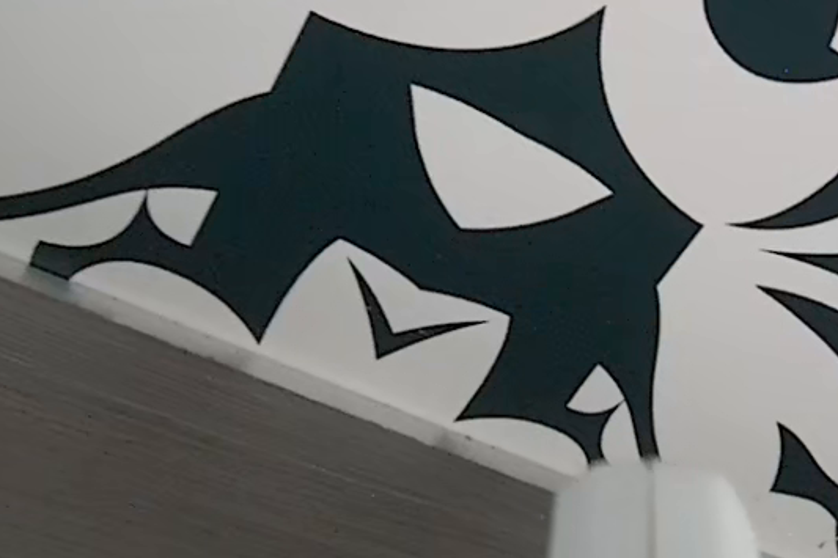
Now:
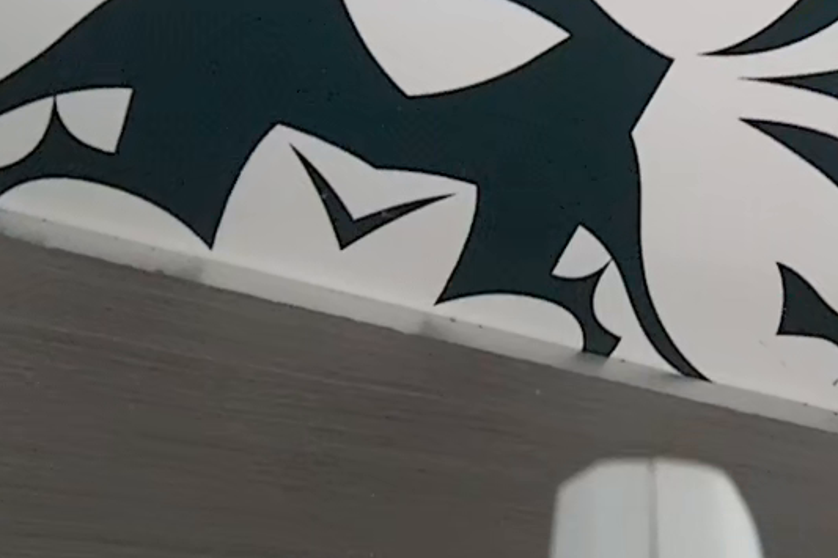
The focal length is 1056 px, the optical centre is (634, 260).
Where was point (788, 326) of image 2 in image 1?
[781, 484]
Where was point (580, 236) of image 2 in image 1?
[598, 374]
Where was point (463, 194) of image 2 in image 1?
[495, 322]
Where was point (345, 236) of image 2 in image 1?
[382, 347]
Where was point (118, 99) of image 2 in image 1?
[202, 200]
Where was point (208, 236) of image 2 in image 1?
[258, 332]
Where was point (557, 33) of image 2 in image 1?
[601, 190]
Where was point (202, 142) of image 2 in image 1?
[269, 246]
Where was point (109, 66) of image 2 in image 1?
[200, 170]
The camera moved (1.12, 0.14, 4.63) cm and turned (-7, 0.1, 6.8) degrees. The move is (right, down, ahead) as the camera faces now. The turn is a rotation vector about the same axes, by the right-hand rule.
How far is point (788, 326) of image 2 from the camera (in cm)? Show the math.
In image 1: (781, 484)
Lens distortion: small, but non-square pixels can throw off triangulation
Depth: about 68.5 cm
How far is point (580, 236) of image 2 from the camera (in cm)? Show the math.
In image 1: (598, 374)
Lens distortion: small
With the camera's turn undone = (598, 374) rotated by (7, -0.1, -6.8) degrees = (602, 248)
Shift in x = 602 - 580 = 22 px
Pixels from centre = 602 - 634 = -32 px
Depth = (focal length * move right - pixels from centre * move ahead) / shift = (1056 * 1.12 - (-32) * 4.63) / 22 = (1182.72 - (-148.16)) / 22 = 1330.88 / 22 = 60.5 cm
